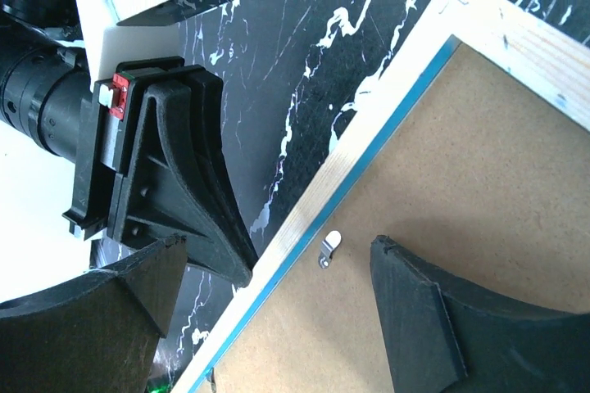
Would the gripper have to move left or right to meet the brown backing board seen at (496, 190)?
Right.
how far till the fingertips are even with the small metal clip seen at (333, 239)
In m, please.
0.015 metres.
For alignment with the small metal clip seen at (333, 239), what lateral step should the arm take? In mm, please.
Right: 27 millimetres.
